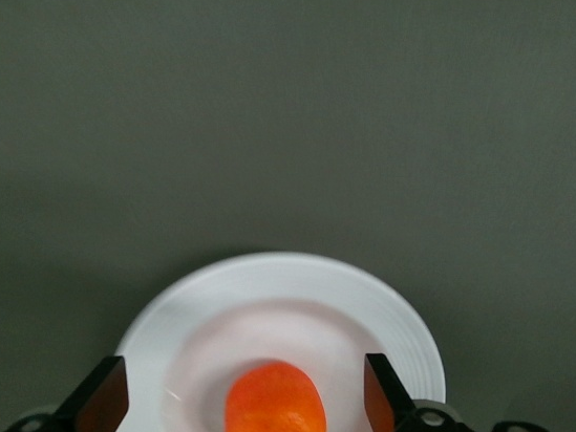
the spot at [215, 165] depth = 261 mm
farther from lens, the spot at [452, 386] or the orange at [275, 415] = The spot at [452, 386]
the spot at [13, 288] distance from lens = 266 mm
